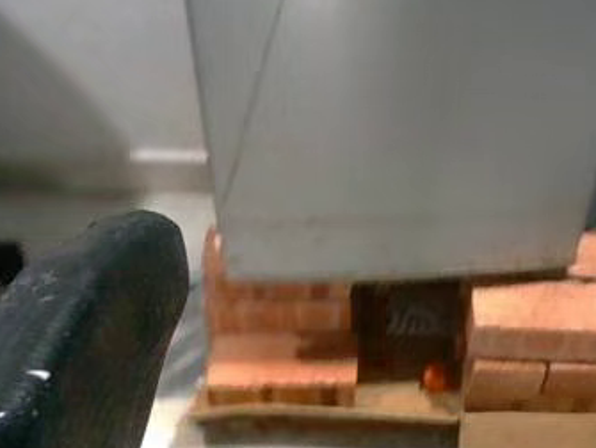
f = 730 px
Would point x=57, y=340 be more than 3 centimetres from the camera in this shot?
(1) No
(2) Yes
(2)
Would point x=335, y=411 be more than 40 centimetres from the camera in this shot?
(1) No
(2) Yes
(2)
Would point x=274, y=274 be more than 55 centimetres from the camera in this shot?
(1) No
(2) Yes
(2)
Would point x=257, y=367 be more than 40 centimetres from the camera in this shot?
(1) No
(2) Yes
(2)
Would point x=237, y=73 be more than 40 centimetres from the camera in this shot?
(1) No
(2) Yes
(2)
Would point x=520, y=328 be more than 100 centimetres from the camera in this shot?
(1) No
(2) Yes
(1)
